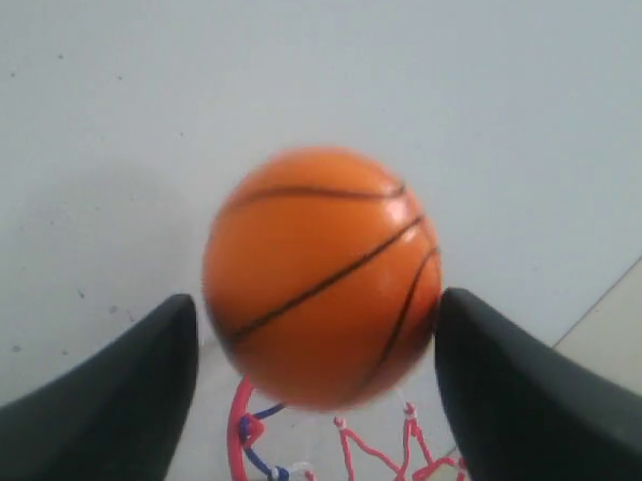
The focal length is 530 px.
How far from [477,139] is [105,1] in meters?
0.163

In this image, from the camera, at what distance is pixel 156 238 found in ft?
0.572

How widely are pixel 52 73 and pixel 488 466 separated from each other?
0.139 m

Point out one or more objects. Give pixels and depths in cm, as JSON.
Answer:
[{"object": "ball", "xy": [322, 273], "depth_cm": 11.3}]

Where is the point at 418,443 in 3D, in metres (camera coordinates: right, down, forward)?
(0.065, 0.135, 0.363)

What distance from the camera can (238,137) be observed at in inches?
6.78

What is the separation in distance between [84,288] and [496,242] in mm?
206

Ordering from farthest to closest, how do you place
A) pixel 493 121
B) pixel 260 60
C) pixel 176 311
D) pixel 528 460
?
pixel 493 121, pixel 260 60, pixel 176 311, pixel 528 460

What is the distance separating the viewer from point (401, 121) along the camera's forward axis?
206mm

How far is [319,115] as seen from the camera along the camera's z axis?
18.5 cm

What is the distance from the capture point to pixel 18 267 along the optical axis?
157mm

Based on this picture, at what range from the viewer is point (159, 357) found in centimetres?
9.6

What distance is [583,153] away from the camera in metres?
0.297

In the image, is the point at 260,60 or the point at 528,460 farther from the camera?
the point at 260,60

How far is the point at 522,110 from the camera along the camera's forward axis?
248 millimetres

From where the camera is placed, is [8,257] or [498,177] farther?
[498,177]

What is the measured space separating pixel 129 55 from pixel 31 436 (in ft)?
0.380

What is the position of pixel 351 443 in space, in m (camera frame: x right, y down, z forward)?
(0.017, 0.115, 0.308)
